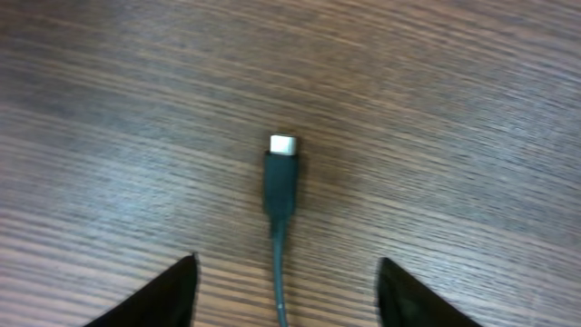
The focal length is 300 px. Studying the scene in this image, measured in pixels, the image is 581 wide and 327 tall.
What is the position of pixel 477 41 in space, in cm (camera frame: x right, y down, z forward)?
(5.7, -3.7, 8.8)

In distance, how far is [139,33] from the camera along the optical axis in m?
0.094

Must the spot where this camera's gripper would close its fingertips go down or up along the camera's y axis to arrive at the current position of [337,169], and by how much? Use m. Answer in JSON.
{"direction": "up", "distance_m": 0.032}

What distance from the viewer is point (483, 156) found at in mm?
100

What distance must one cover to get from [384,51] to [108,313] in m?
0.098

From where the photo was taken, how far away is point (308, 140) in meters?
0.103

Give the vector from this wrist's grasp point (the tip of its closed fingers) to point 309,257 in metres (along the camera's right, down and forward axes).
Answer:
(0.009, 0.004, 0.026)

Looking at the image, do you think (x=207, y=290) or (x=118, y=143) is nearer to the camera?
(x=118, y=143)

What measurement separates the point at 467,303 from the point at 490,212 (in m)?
0.045

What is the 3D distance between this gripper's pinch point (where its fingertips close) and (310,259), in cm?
2.8

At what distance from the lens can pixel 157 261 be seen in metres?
0.128

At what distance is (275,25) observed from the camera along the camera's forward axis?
3.57 inches

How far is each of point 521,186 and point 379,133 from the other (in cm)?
5.5

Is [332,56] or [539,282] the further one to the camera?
[539,282]

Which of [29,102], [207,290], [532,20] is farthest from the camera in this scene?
[207,290]

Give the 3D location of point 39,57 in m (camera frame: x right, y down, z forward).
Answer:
(-0.085, -0.036, 0.099)

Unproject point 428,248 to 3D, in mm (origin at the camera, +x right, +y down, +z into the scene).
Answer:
(56, 34, 115)

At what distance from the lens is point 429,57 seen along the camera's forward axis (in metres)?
0.090

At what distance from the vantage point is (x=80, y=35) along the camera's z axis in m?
0.096

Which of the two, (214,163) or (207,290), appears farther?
(207,290)

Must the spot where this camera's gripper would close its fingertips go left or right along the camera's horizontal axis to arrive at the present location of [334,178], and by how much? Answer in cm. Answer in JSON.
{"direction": "right", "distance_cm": 1.7}

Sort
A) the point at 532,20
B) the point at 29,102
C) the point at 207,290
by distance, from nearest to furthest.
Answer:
1. the point at 532,20
2. the point at 29,102
3. the point at 207,290

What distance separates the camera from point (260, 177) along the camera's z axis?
110 mm

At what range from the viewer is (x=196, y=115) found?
103mm

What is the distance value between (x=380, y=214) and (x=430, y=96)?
1.80 inches

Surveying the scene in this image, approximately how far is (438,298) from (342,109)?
60 millimetres

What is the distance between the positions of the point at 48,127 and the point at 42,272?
0.073 m
